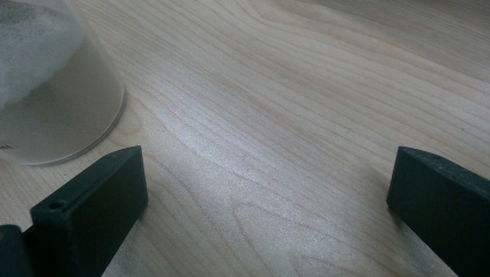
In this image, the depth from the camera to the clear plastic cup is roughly 3.1in.
